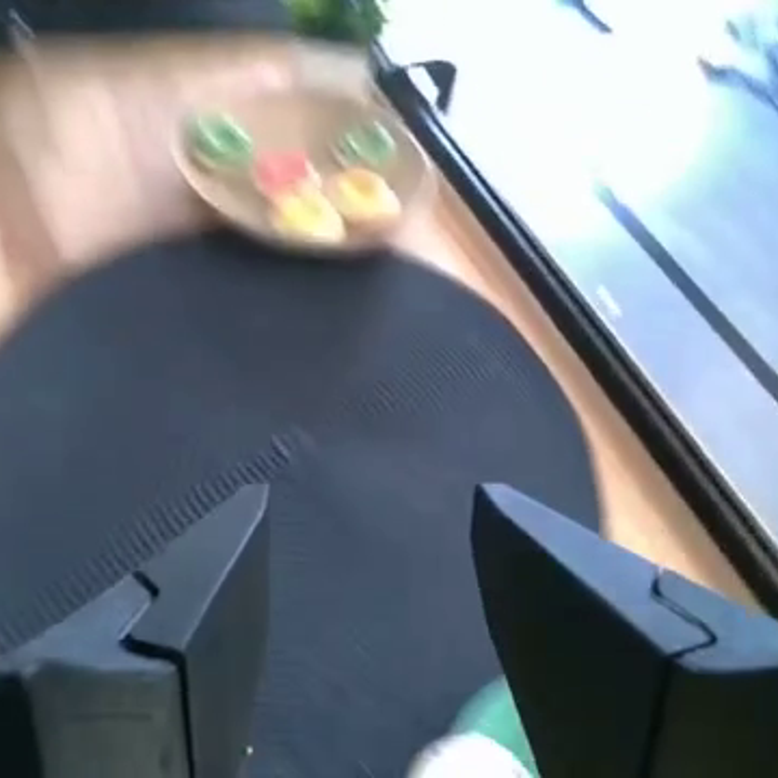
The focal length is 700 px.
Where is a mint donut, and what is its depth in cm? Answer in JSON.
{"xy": [221, 141], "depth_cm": 53.3}
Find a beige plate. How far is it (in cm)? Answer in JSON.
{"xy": [292, 119], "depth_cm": 57.5}
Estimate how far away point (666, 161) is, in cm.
228.8
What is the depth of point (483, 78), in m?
2.411
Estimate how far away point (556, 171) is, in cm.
214.6
